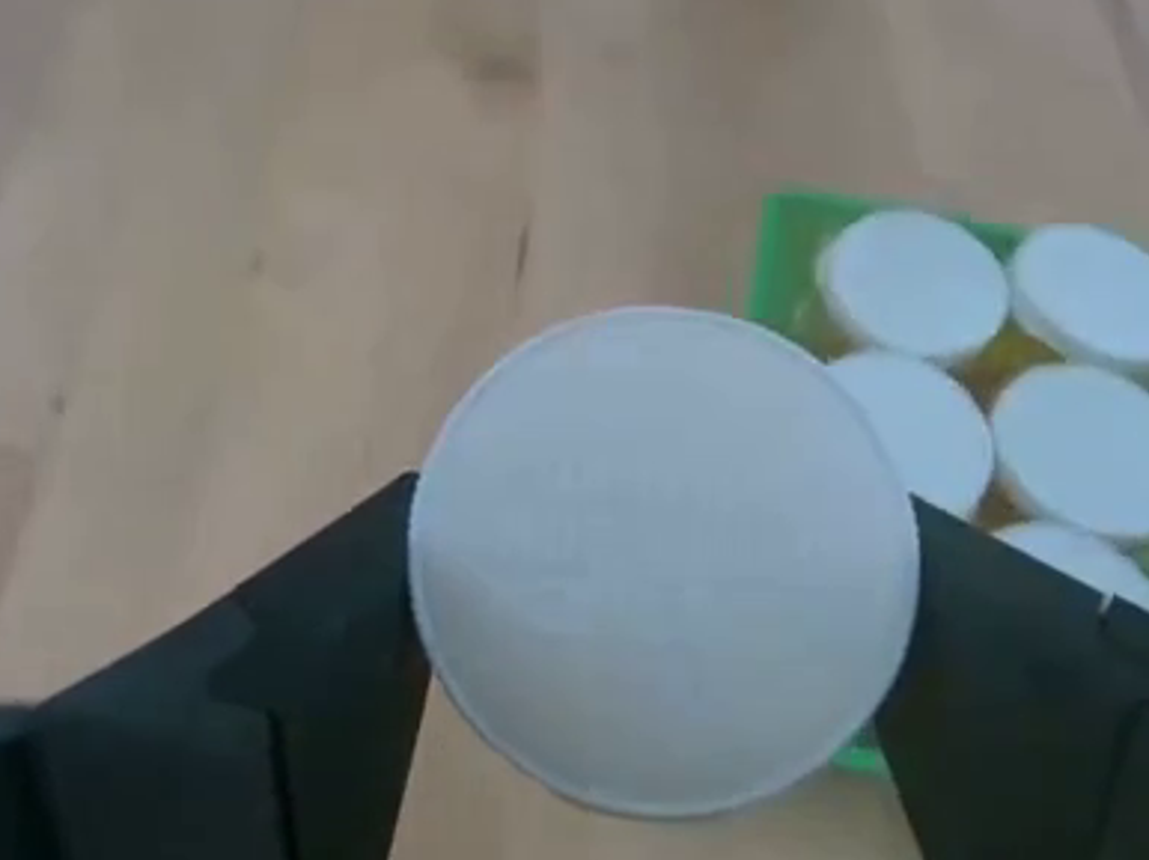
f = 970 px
Input: What's the white cap at [665, 537]'s width? No need to be exact.
Output: 4 cm
Input: What's the distance to the white cap at [665, 537] from the camera position? No need to be exact.
Output: 9 cm
